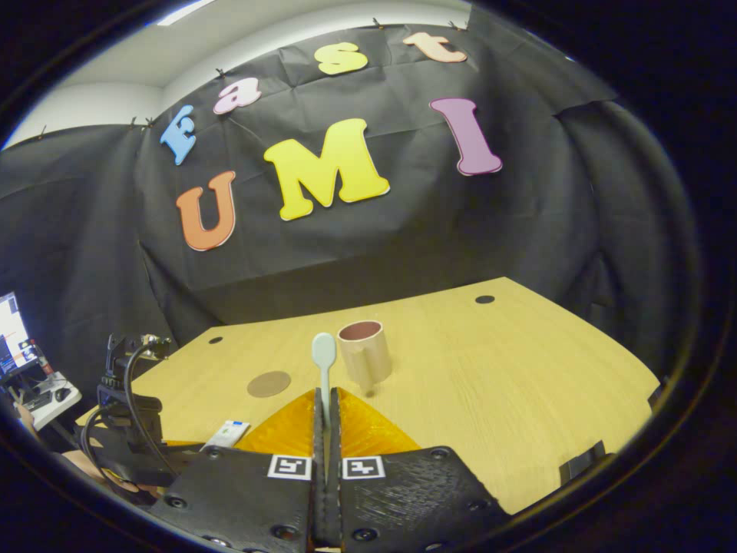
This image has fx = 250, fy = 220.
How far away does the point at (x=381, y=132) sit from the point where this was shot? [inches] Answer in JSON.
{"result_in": 25.7}
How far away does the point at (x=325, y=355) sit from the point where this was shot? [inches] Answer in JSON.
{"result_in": 5.4}
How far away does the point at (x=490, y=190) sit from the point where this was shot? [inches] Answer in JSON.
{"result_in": 25.1}
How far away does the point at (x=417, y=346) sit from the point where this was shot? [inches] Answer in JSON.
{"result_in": 18.7}
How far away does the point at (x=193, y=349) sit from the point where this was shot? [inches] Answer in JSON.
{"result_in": 26.1}
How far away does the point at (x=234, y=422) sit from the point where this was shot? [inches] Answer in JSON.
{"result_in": 11.3}
